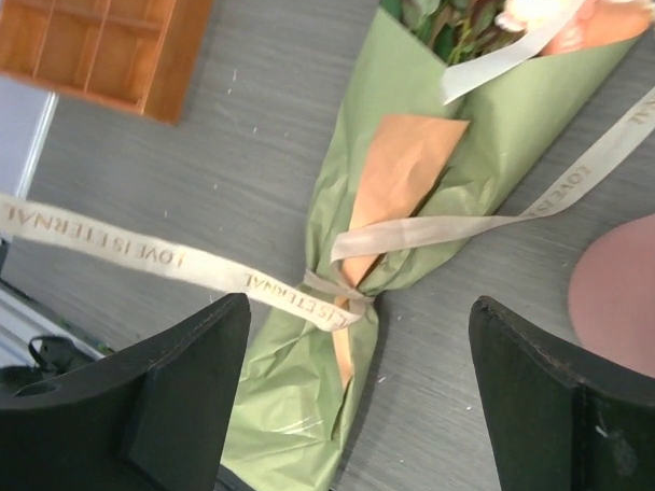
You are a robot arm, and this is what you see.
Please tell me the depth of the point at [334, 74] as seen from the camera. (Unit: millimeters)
roughly 453 mm
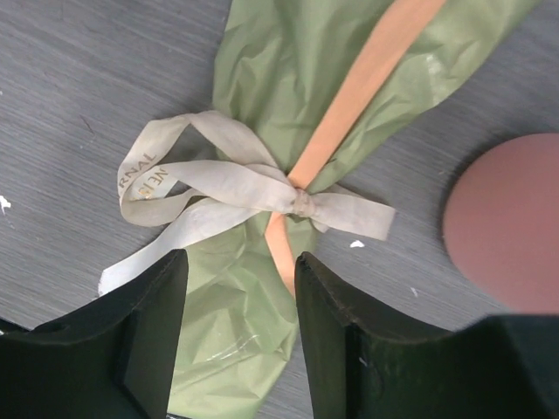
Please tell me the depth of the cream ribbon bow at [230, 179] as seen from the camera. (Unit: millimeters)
roughly 226 mm
